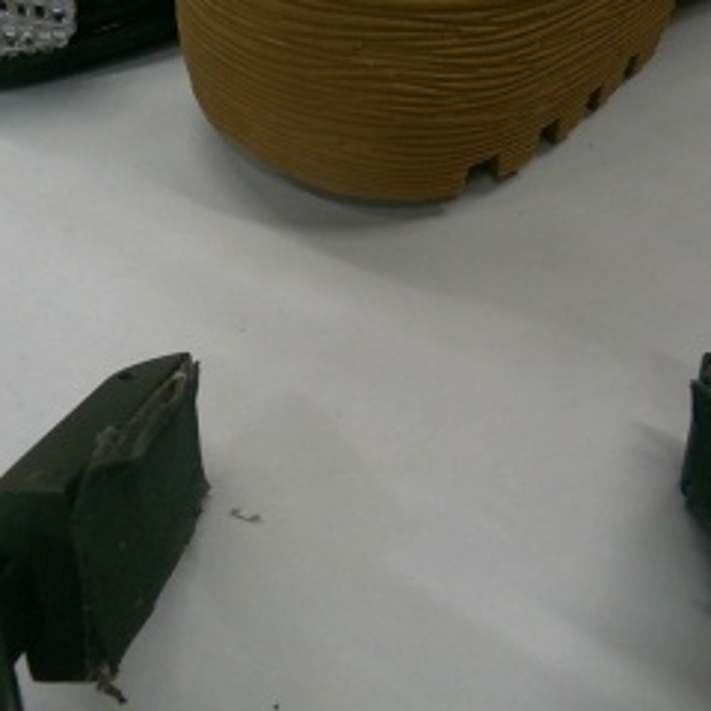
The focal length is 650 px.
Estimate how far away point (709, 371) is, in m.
0.09
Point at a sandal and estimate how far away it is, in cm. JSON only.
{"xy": [380, 96], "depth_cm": 11.4}
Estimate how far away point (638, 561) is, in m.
0.10
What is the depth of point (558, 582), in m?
0.10
